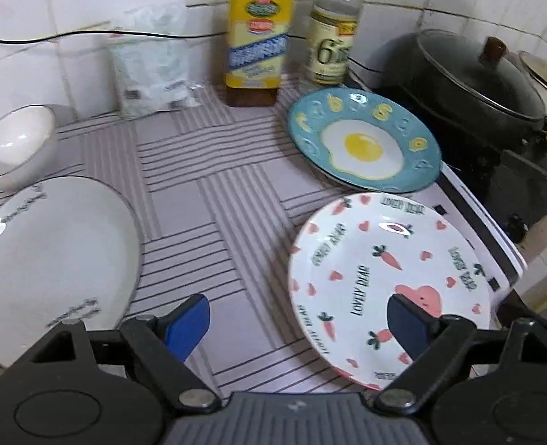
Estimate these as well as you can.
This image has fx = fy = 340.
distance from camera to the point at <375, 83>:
23.7 in.
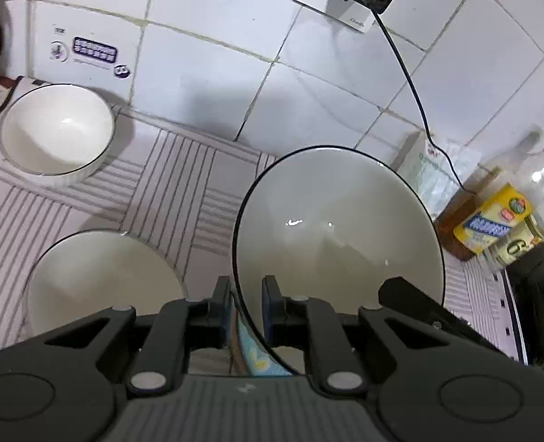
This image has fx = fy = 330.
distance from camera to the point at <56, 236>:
10.2 in.
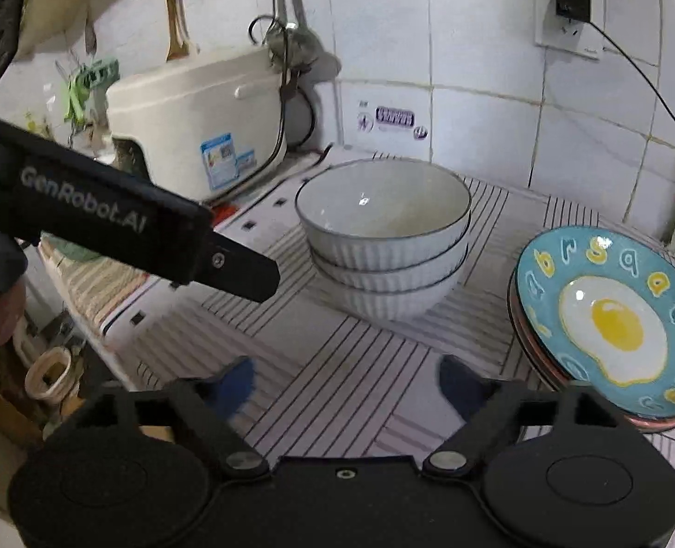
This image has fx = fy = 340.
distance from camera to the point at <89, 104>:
29.5 in.
